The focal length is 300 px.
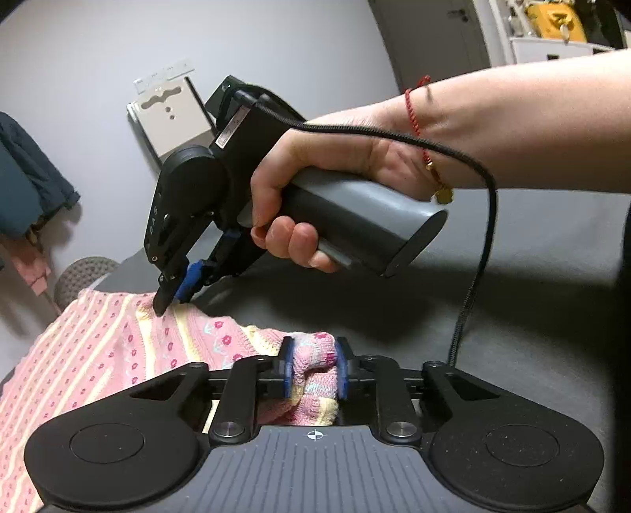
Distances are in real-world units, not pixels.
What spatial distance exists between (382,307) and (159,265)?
0.620 ft

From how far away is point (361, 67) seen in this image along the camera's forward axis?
1845 millimetres

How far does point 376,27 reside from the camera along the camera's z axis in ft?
5.898

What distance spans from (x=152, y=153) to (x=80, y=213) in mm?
487

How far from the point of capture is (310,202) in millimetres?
165

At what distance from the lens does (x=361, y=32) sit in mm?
1735

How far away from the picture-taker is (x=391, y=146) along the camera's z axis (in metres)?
0.151

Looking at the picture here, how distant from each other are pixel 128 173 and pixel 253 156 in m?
1.431

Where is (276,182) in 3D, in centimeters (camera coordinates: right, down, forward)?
(-2.3, -5.5, 17.2)

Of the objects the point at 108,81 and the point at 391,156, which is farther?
the point at 108,81

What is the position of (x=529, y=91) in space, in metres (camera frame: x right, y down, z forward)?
(0.109, -0.092, 0.098)

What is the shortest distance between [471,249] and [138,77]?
1647 millimetres

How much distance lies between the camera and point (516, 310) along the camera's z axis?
0.531ft

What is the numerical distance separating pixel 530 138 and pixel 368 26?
2567mm

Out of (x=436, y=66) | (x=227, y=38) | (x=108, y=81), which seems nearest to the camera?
(x=108, y=81)

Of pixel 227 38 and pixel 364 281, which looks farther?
pixel 227 38

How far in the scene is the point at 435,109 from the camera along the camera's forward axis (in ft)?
0.435

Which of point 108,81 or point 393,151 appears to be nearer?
point 393,151

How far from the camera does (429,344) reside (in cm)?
17.0

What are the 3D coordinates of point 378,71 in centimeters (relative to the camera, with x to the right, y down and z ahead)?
(51.4, -163.9, 195.2)

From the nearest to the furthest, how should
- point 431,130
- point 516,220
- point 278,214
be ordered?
point 431,130, point 278,214, point 516,220

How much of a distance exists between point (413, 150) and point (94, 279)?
64.31 inches

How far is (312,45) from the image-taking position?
5.123 feet
